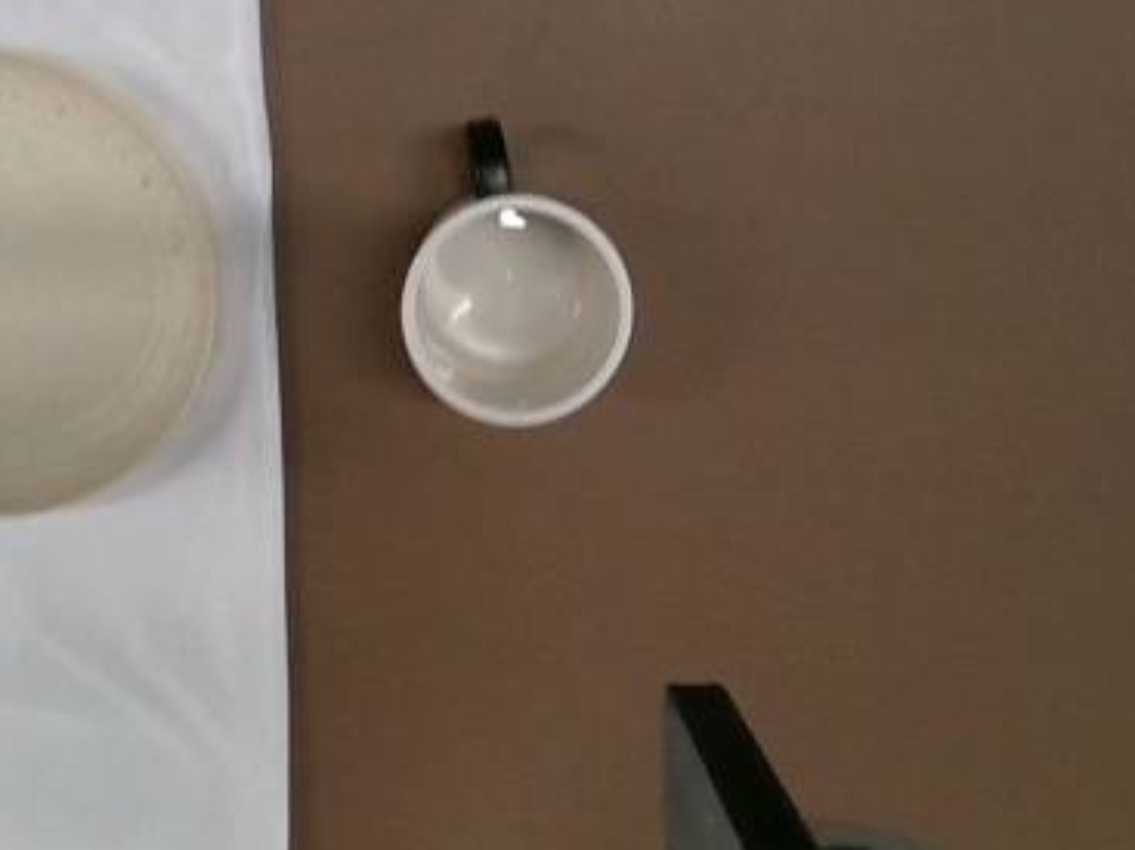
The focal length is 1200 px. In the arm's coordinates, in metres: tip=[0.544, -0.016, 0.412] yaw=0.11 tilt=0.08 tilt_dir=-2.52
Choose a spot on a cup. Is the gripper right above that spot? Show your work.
Cup: pixel (518, 285)
Spot straight below the gripper: (412, 287)
Offset right in the image ≈ 0.047 m
Offset up in the image ≈ -0.009 m
Image right, in the arm's axes = (cos(yaw), sin(yaw)) = (cos(0.11), sin(0.11)) = (0.994, 0.110)
Image up, in the arm's axes = (-sin(yaw), cos(yaw)) = (-0.110, 0.994)
Move = offset right * image right + offset up * image up = 0.047 * (0.994, 0.110) + (-0.009) * (-0.110, 0.994) = (0.048, -0.004) m
Target = tip + move = (0.544, -0.016) + (0.048, -0.004) = (0.592, -0.020) m
Distance to move = sqrt(0.048^2 + (-0.004)^2) = 0.048 m
Lined up (within 0.02 m)? 0.048 >= 0.02, so no
